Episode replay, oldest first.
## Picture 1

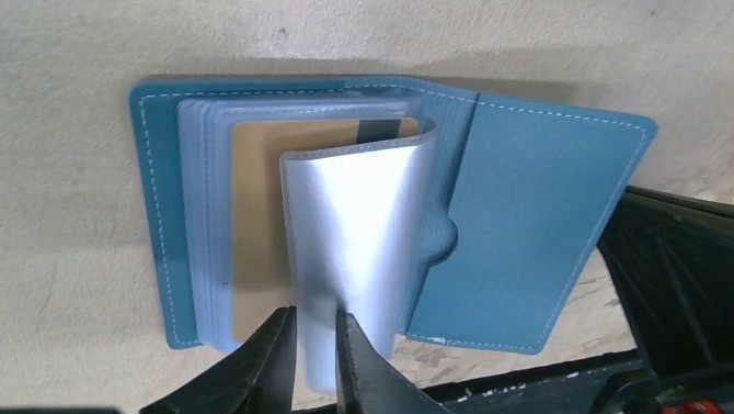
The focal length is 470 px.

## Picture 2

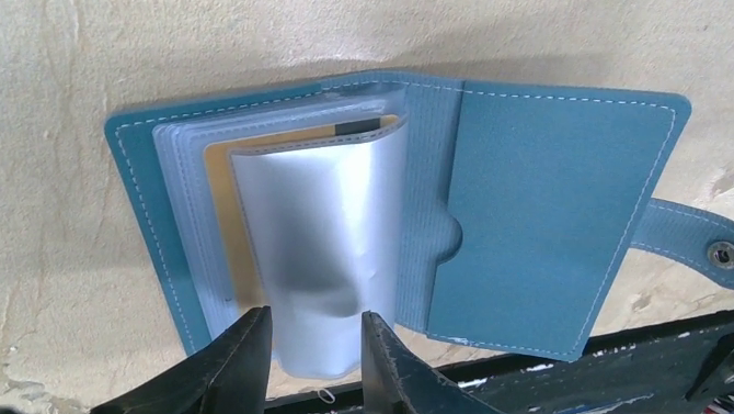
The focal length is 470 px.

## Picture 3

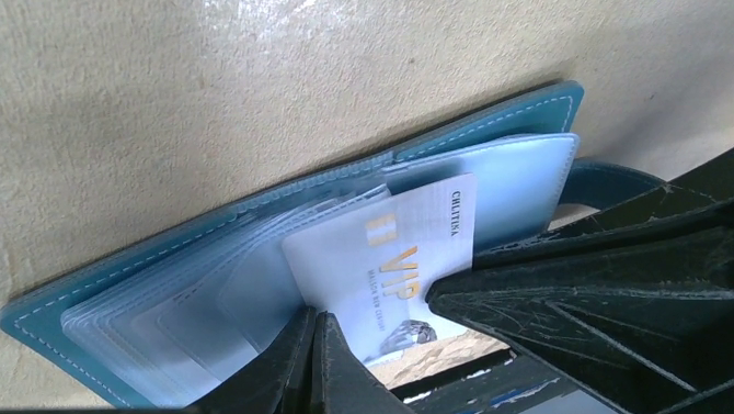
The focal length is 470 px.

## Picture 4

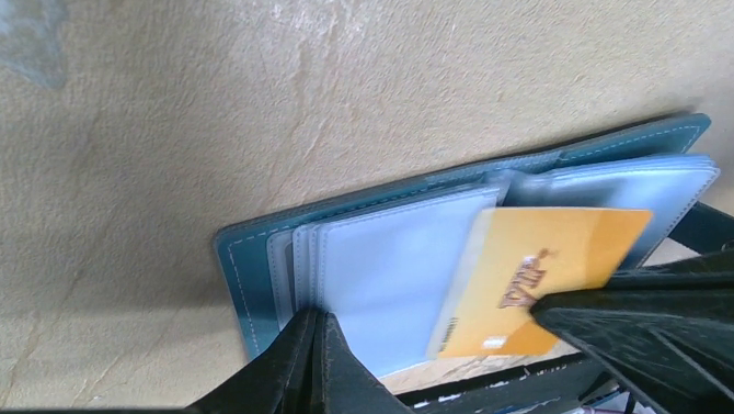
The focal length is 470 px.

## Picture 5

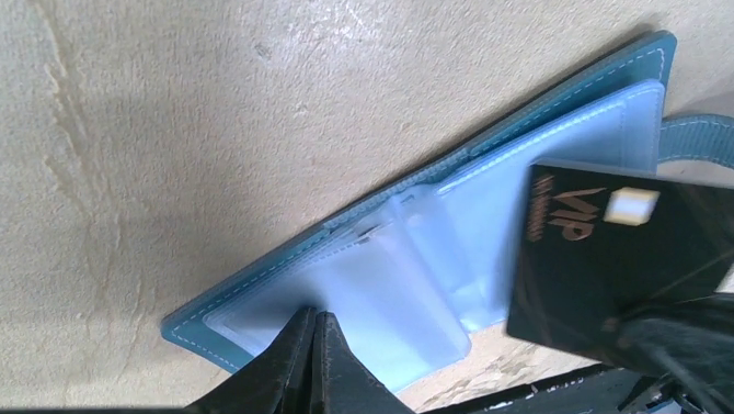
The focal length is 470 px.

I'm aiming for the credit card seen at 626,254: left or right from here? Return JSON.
{"value": "right"}
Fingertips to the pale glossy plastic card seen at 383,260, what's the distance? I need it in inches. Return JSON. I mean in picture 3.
{"value_in": 1.2}
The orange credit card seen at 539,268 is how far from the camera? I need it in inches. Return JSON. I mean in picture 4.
{"value_in": 6.0}
